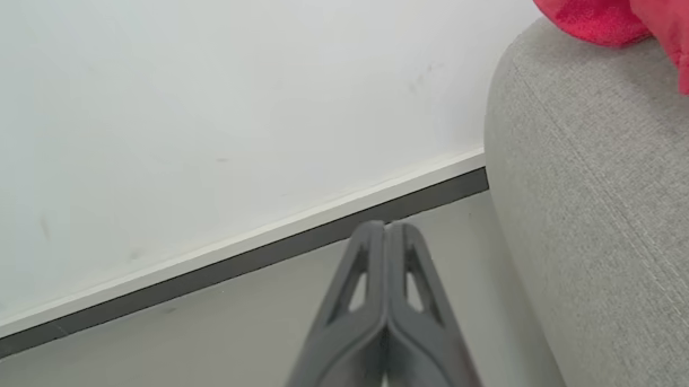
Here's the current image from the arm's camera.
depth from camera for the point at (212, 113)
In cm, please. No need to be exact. About 72 cm
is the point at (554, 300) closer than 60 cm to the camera Yes
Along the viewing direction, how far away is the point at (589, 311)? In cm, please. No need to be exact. About 27 cm
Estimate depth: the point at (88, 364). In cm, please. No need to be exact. About 86 cm
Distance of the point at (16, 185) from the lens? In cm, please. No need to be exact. About 77 cm
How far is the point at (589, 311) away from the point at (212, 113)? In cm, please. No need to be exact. About 56 cm
